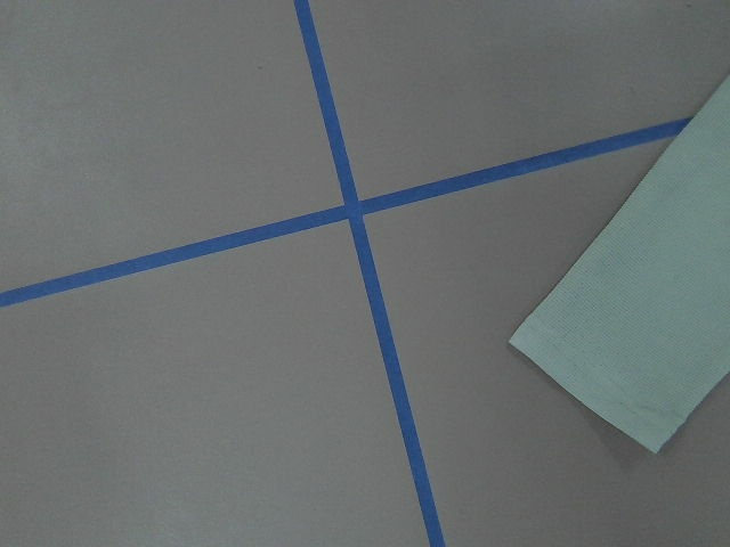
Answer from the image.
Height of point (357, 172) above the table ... 0.0 cm
